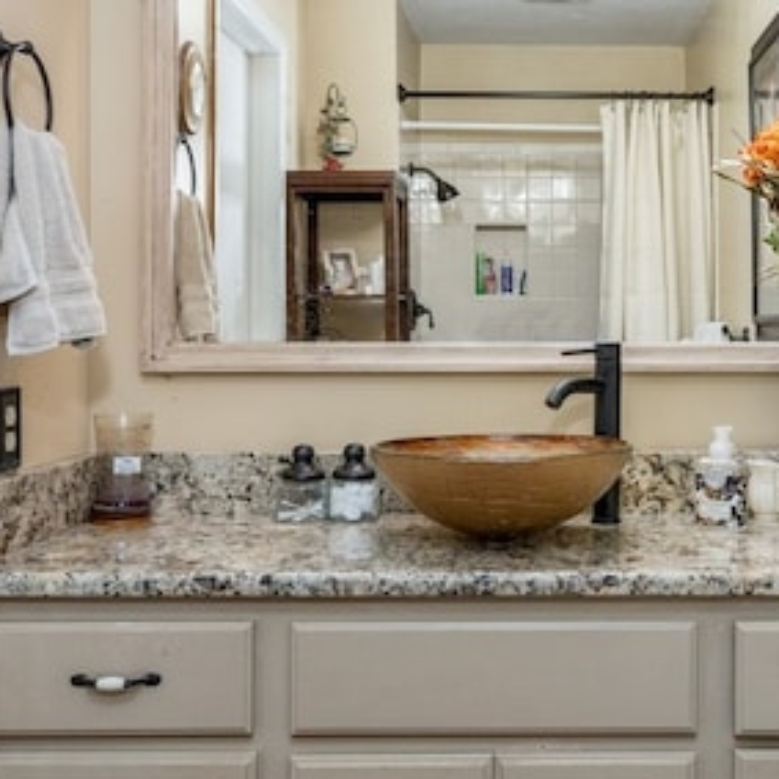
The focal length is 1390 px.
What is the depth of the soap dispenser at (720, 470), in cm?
248.2
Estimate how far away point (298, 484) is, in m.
2.533
